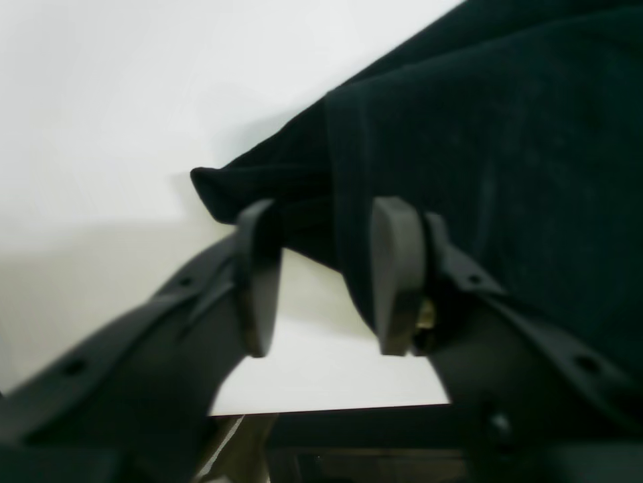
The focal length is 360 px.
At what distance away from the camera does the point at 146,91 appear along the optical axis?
0.746ft

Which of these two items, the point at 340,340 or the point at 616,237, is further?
the point at 340,340

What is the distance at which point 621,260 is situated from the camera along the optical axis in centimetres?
15.5

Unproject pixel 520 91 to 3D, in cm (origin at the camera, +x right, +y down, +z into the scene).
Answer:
(8.6, -6.5, 15.4)

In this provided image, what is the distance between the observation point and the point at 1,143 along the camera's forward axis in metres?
0.261

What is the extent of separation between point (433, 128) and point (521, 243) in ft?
0.216

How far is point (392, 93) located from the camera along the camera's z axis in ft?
0.542

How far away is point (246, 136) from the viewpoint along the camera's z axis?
21.9 cm

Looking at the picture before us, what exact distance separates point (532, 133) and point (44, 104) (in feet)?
0.958

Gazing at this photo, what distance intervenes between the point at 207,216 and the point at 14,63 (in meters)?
0.163

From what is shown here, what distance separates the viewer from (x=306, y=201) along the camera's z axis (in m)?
0.188

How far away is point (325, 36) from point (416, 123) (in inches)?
3.01

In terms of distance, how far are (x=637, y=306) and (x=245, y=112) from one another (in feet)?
0.730

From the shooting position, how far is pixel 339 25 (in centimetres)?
19.3

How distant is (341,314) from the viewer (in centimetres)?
22.7

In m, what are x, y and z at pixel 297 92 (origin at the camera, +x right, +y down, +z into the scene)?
(-0.013, -0.083, 0.206)

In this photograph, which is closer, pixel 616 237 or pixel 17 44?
pixel 616 237

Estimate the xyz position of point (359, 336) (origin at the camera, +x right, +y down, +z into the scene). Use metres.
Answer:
(0.024, 0.059, 0.227)

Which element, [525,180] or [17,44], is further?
[17,44]

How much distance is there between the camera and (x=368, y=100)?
0.167 m

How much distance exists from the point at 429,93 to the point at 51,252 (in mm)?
279
